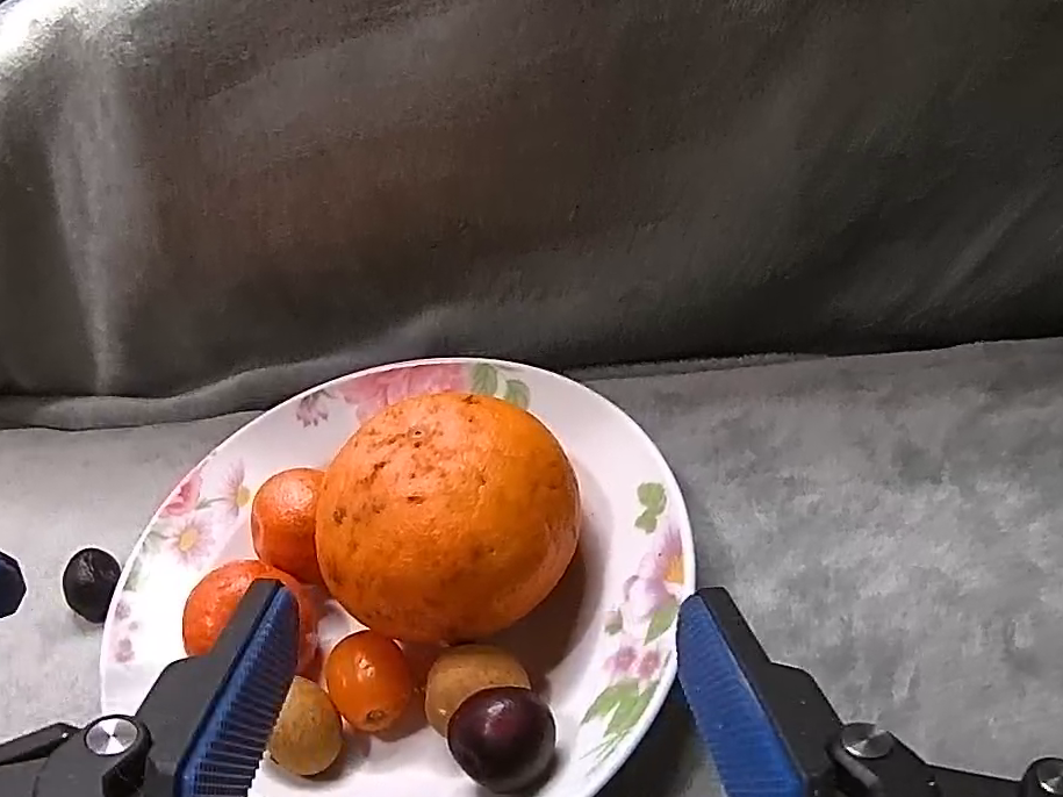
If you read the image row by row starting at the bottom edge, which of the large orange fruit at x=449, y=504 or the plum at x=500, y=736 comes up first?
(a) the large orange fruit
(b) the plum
b
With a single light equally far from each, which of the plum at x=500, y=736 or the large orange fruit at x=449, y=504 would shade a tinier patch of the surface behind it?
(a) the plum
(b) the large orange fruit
a
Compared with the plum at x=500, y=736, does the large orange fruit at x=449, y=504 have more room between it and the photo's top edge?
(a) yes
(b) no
b
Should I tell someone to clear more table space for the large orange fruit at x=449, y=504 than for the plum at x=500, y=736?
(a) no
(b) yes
b
